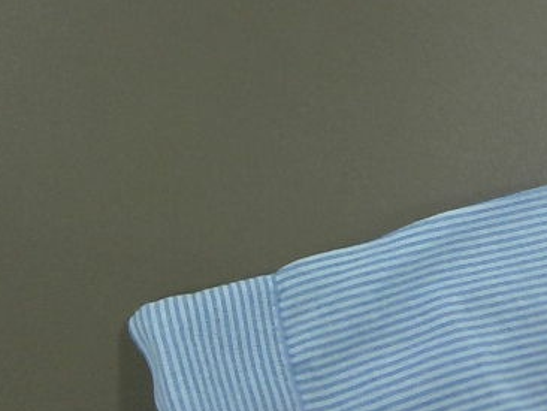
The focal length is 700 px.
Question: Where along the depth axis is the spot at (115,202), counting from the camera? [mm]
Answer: Measured from the camera, the spot at (115,202) is 204mm away.

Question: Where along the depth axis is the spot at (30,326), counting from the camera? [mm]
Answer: Measured from the camera, the spot at (30,326) is 190mm away.

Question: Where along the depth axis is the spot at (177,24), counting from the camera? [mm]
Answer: Measured from the camera, the spot at (177,24) is 227mm away.

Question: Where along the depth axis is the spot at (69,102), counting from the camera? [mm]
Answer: Measured from the camera, the spot at (69,102) is 213mm away.

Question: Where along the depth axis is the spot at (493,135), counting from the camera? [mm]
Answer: Measured from the camera, the spot at (493,135) is 228mm away.

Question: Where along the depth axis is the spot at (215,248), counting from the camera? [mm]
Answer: Measured from the camera, the spot at (215,248) is 204mm away.

